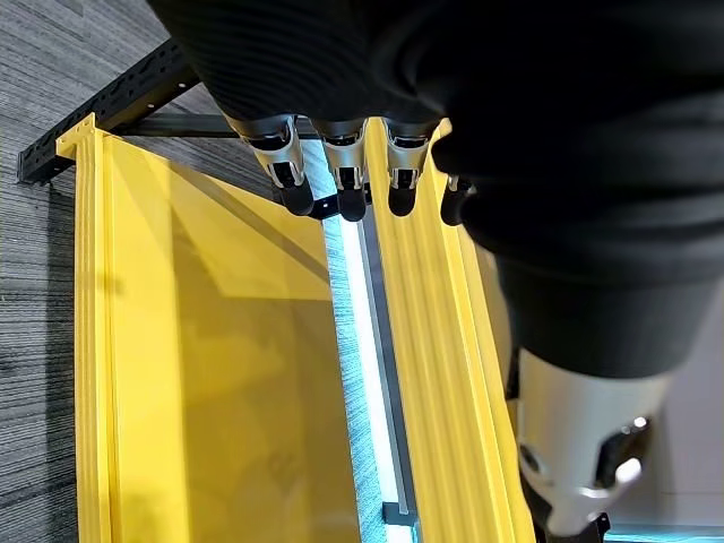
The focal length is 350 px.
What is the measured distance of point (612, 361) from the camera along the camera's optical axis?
58mm

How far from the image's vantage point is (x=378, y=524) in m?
1.02

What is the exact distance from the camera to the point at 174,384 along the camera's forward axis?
0.40 metres

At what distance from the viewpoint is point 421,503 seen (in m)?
0.18

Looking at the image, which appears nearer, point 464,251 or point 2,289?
point 464,251

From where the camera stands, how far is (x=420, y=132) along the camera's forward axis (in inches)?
4.89

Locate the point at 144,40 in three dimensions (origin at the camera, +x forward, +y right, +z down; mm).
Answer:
(698, -445, -497)

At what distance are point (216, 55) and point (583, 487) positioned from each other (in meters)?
0.12

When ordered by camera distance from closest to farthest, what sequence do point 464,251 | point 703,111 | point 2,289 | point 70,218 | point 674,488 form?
1. point 703,111
2. point 464,251
3. point 2,289
4. point 70,218
5. point 674,488

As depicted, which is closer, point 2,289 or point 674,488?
point 2,289

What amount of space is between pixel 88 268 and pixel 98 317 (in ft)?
0.18

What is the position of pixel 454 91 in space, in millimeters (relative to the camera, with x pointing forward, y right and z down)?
(54, 13, -30)

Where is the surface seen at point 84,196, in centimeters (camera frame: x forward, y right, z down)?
(38.2, -30.7, -10.3)

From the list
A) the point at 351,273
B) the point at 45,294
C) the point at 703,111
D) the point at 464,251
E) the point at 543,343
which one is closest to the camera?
the point at 703,111

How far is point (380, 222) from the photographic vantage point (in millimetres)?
214

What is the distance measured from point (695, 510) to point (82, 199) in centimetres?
113.4

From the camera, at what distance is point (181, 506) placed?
0.37 m

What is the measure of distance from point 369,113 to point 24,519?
0.59 m

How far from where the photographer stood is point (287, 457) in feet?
1.77

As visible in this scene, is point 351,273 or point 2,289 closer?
point 2,289

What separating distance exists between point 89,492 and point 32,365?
222 mm

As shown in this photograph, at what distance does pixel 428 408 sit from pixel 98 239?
1.228 ft

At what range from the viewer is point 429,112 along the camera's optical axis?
93 mm
